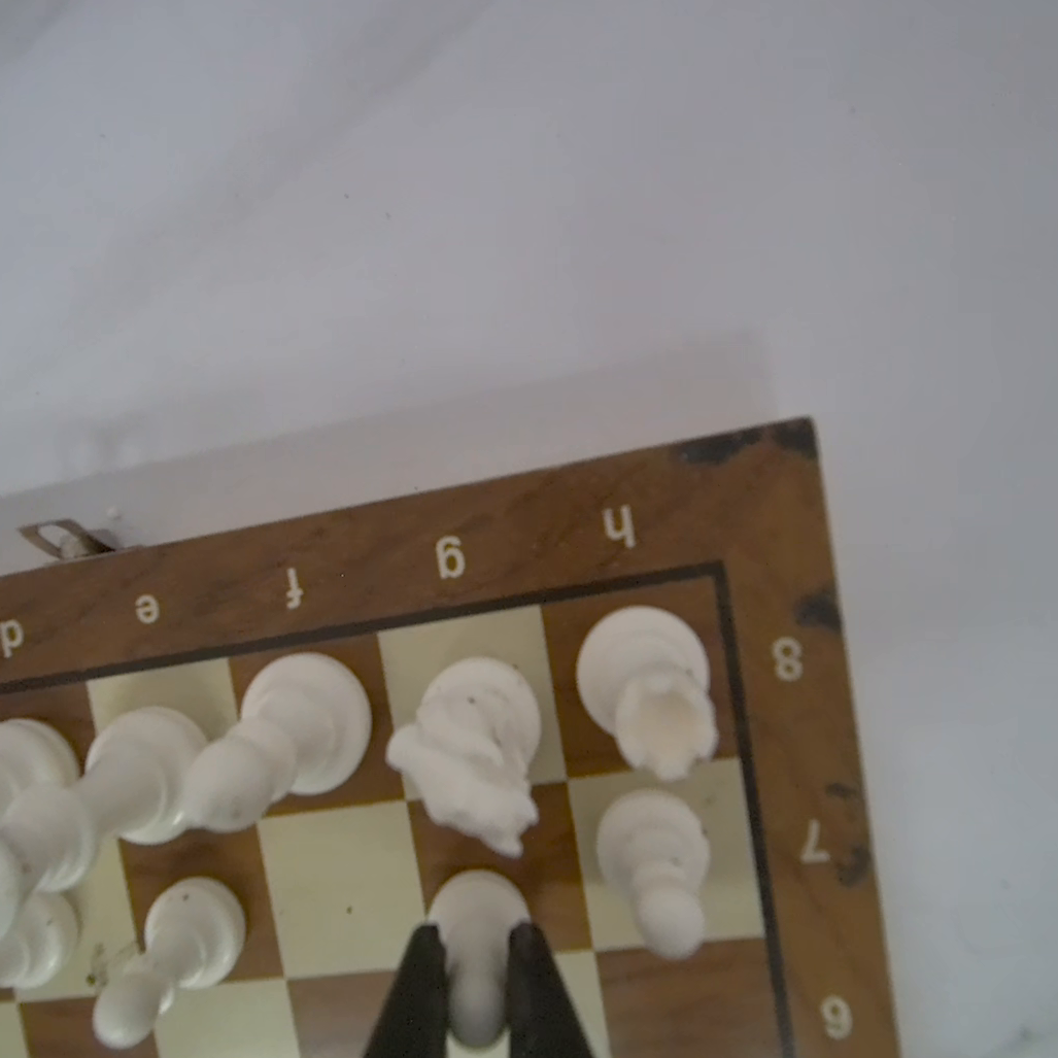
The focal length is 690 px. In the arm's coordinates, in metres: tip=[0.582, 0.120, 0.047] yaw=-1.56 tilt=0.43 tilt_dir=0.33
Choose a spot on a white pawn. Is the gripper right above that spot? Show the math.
White pawn: at (477, 909)
Spot straight below the gripper: (463, 964)
Offset right in the image ≈ 0.001 m
Offset up in the image ≈ 0.004 m
Image right, in the arm's axes = (cos(yaw), sin(yaw)) = (cos(-1.56), sin(-1.56)) = (0.011, -1.000)
Image up, in the arm's axes = (-sin(yaw), cos(yaw)) = (1.000, 0.011)
Move = offset right × image right + offset up × image up = 0.001 × (0.011, -1.000) + 0.004 × (1.000, 0.011) = (0.004, -0.001) m
New position = tip + move = (0.582, 0.120) + (0.004, -0.001) = (0.586, 0.119) m
Length of the move = √(0.004² + (-0.001)²) = 0.004 m
Lined up (within 0.02 m)? 0.004 < 0.02, so yes
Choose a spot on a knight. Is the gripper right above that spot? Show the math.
Knight: at (472, 759)
Spot straight below the gripper: (463, 964)
Offset right in the image ≈ 0.003 m
Offset up in the image ≈ 0.031 m
Image right, in the arm's axes = (cos(yaw), sin(yaw)) = (cos(-1.56), sin(-1.56)) = (0.011, -1.000)
Image up, in the arm's axes = (-sin(yaw), cos(yaw)) = (1.000, 0.011)
Move = offset right × image right + offset up × image up = 0.003 × (0.011, -1.000) + 0.031 × (1.000, 0.011) = (0.031, -0.003) m
New position = tip + move = (0.582, 0.120) + (0.031, -0.003) = (0.613, 0.117) m
Length of the move = √(0.031² + (-0.003)²) = 0.031 m
Lined up (within 0.02 m)? 0.031 ≥ 0.02, so no
